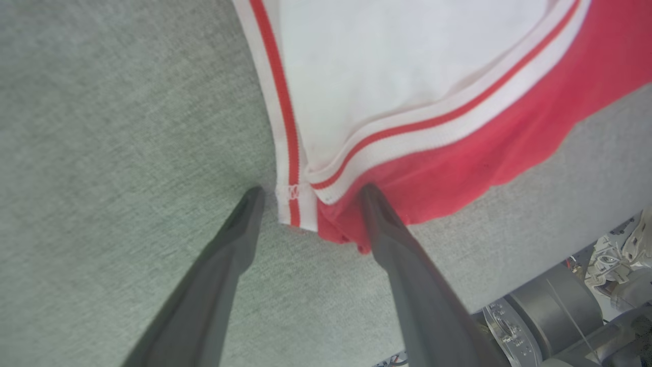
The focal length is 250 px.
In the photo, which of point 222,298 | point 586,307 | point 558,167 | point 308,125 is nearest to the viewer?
point 222,298

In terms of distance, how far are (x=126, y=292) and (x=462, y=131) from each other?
15.6 centimetres

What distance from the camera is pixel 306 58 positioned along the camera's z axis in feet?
0.26

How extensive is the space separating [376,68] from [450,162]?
0.161 ft

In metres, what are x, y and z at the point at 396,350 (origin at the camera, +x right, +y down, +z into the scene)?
(0.048, 0.121, 0.167)

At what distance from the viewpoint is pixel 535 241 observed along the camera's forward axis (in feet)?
0.47

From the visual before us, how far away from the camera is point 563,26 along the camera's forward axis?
0.09 meters

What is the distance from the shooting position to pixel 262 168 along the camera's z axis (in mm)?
93

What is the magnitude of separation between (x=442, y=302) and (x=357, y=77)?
0.232ft

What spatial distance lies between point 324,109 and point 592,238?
204 mm

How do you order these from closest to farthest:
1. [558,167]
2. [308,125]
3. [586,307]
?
1. [308,125]
2. [558,167]
3. [586,307]

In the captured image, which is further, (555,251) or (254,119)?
(555,251)

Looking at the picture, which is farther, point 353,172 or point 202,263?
point 353,172

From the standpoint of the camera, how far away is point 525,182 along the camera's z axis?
12.0cm

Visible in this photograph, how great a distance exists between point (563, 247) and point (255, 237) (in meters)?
0.19

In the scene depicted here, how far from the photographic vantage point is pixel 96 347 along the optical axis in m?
0.12

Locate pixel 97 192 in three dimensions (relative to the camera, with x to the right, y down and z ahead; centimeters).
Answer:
(-8.3, 0.7, 8.7)

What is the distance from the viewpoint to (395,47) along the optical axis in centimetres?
8.2

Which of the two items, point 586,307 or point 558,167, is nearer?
point 558,167

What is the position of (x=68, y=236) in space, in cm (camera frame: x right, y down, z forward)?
(-10.0, 2.4, 9.1)

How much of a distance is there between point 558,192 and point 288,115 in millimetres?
146

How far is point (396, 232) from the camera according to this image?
3.10 inches

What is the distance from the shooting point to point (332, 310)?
0.432 ft
